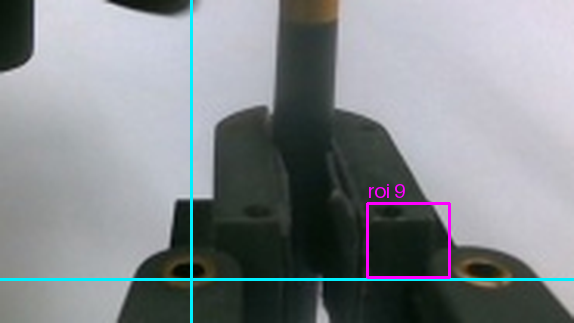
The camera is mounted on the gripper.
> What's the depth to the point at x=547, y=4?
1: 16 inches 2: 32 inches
1
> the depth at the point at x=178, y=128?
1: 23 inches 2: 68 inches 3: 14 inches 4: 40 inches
3
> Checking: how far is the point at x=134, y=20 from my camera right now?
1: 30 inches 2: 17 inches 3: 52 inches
2
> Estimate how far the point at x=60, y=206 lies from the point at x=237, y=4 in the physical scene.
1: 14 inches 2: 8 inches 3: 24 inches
2
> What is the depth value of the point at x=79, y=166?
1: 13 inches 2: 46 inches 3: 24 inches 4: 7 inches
1
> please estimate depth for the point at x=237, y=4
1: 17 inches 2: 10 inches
1
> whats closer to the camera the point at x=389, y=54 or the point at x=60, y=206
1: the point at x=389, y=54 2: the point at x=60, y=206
2
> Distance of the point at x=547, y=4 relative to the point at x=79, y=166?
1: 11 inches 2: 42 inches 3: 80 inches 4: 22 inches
1
